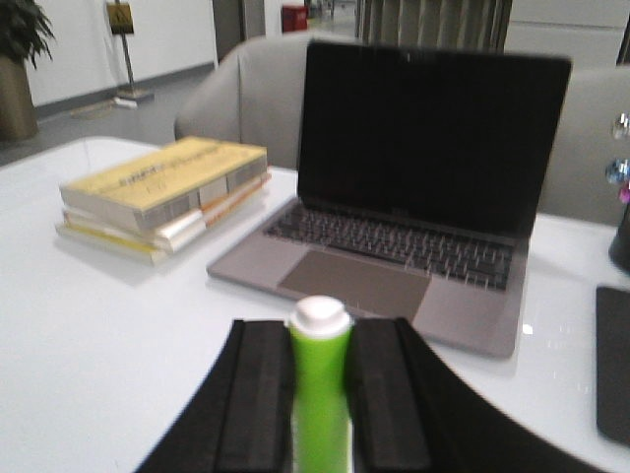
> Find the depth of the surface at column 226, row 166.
0.601 m
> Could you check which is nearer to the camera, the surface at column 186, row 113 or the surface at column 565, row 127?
the surface at column 565, row 127
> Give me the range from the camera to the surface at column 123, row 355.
0.409 m
